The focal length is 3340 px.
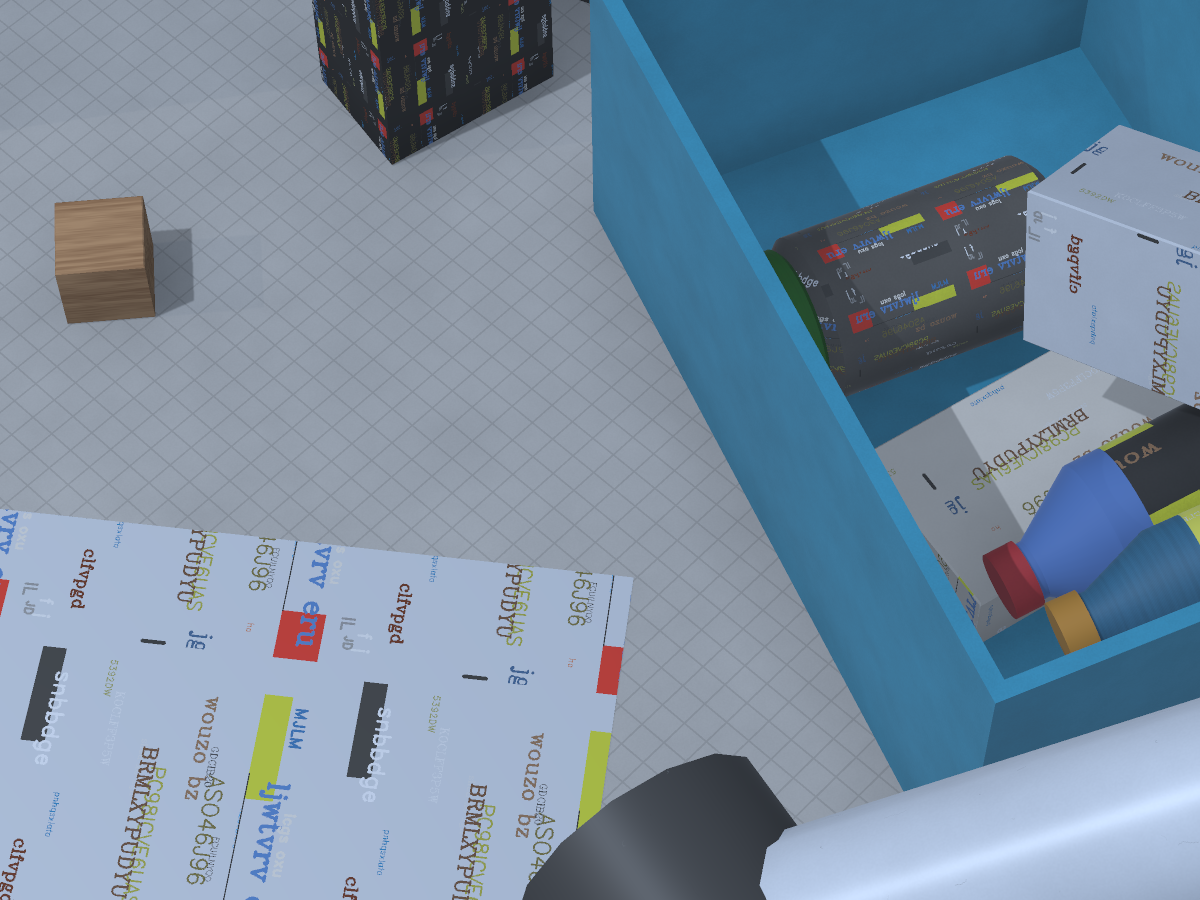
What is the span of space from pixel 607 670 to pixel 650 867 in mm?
474

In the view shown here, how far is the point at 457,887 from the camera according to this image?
1387 millimetres

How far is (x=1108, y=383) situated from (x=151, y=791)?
1.478 ft

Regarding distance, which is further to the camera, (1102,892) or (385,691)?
(385,691)

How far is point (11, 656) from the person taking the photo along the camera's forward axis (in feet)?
4.745

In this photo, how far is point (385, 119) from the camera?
155.5 centimetres

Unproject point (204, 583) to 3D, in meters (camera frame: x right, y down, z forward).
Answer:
(-0.173, 0.058, 1.464)

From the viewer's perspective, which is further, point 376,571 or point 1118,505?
point 376,571

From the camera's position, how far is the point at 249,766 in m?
1.417

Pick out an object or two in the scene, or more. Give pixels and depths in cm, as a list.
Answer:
- bottle (1100, 510): 136.3 cm
- block (104, 259): 150.7 cm

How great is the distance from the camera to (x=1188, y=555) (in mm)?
1319

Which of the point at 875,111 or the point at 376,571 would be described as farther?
the point at 875,111

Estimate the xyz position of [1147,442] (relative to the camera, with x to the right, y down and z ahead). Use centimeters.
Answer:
(22.5, -0.3, 137.6)

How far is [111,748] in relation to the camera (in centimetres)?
142.2

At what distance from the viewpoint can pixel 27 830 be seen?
1403 millimetres

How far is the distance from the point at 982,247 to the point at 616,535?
8.04 inches

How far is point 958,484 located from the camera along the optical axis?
144.0 centimetres

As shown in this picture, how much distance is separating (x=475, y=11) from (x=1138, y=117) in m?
0.317
